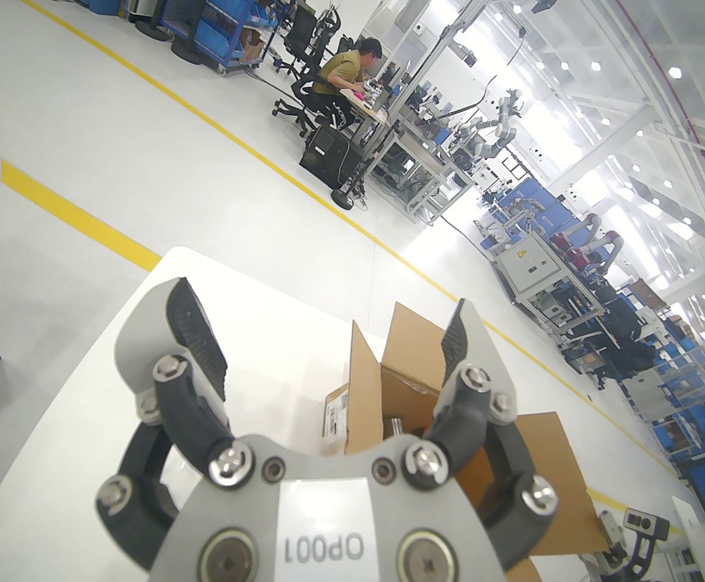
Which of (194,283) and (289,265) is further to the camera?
(289,265)

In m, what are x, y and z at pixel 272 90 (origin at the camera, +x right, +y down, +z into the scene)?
(-0.852, -2.677, 3.488)

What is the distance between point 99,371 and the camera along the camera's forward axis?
346 millimetres

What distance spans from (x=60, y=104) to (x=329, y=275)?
1876 mm

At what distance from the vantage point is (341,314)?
169.4 centimetres

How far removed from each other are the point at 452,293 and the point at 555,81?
6265 mm

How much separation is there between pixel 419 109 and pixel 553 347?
420.9cm

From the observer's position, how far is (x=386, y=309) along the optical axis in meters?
2.032

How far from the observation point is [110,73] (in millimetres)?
1735

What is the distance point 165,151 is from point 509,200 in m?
6.777

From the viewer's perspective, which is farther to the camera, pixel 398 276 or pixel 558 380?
pixel 558 380

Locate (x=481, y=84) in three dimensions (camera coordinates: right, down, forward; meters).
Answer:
(3.135, -4.344, 5.370)

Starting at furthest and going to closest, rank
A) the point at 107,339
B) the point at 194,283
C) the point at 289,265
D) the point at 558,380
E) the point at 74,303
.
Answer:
the point at 558,380, the point at 289,265, the point at 74,303, the point at 194,283, the point at 107,339

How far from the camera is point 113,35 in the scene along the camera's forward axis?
6.704ft

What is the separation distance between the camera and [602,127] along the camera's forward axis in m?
5.479

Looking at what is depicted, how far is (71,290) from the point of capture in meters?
0.907

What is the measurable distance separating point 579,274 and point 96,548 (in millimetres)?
5533

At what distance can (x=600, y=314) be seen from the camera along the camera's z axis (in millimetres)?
3855

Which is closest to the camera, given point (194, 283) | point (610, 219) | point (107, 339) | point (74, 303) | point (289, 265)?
point (107, 339)

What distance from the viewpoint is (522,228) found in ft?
18.028

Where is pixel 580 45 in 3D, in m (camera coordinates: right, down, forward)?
(4.812, -4.728, 4.484)

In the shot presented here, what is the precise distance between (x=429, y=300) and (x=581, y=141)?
269.32 inches

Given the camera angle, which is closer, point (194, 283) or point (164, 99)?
point (194, 283)
